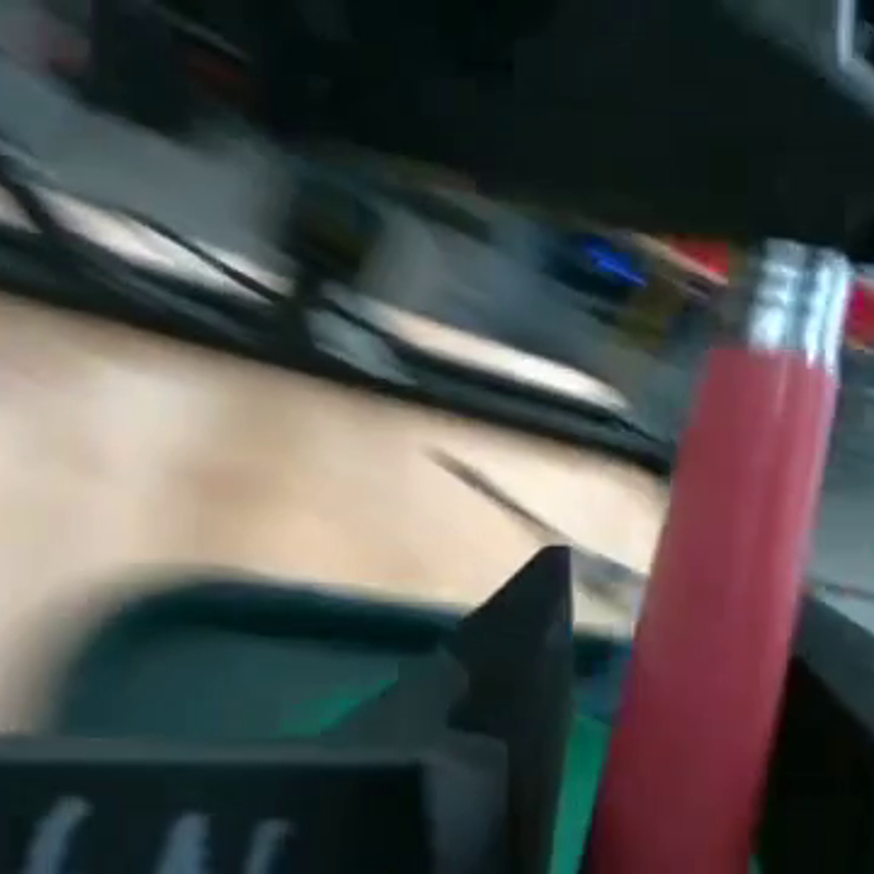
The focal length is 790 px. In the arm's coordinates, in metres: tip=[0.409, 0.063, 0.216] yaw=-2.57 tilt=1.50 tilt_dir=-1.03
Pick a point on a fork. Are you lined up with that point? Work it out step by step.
Fork: pixel (744, 547)
Where the gripper would land if lowered vertically: below the image
Error right in the image ≈ -0.007 m
Error up in the image ≈ -0.035 m (as if seen from straight overhead; perspective puts the point's pixel above the landing spot)
Image right, in the arm's axes = (cos(yaw), sin(yaw)) = (cos(-2.57), sin(-2.57)) = (-0.841, -0.541)
Image up, in the arm's axes = (-sin(yaw), cos(yaw)) = (0.541, -0.841)
Move = error right × image right + error up × image up = -0.007 × (-0.841, -0.541) + (-0.035) × (0.541, -0.841) = (-0.013, 0.033) m
Target = tip + move = (0.409, 0.063) + (-0.013, 0.033) = (0.396, 0.096) m
Length of the move = √((-0.013)² + 0.033²) = 0.035 m
Lined up (within 0.02 m)? 0.035 ≥ 0.02, so no
